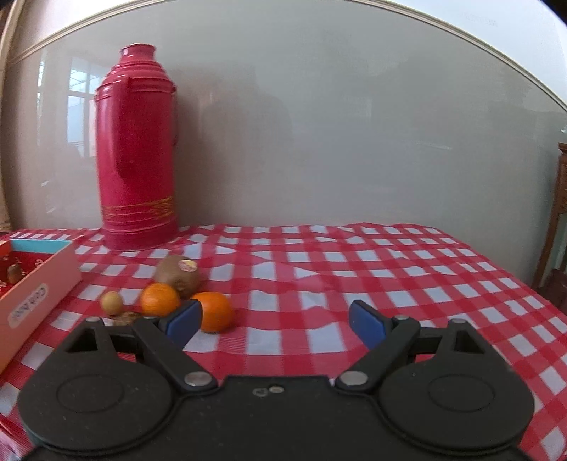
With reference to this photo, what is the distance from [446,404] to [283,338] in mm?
193

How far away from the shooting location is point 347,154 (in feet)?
1.67

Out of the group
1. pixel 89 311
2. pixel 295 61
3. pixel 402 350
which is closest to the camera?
pixel 402 350

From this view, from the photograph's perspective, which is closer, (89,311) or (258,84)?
(89,311)

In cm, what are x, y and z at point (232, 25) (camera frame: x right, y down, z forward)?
(-9.5, -44.0, 39.7)

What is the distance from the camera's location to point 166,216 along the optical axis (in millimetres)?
419

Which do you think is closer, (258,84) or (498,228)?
(258,84)

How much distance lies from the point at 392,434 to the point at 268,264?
1.029 feet

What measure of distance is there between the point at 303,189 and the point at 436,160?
0.33 meters

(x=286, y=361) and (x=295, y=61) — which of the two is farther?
(x=295, y=61)

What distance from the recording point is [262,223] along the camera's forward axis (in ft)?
1.78

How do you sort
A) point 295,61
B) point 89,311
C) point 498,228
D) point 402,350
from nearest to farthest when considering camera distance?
point 402,350 < point 89,311 < point 295,61 < point 498,228

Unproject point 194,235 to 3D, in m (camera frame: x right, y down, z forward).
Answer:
(-0.151, -0.010, 0.451)

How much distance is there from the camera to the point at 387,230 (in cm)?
51.7

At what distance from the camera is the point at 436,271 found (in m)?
0.34

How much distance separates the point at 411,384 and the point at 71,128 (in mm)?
715

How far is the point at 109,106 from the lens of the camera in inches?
11.84

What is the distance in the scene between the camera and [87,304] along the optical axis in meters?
0.24

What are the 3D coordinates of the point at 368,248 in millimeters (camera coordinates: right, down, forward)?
(148, 12, 424)

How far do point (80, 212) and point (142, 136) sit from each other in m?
0.33

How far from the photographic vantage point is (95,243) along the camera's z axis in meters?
0.40

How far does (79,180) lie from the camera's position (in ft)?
1.57

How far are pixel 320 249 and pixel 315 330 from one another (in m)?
0.20
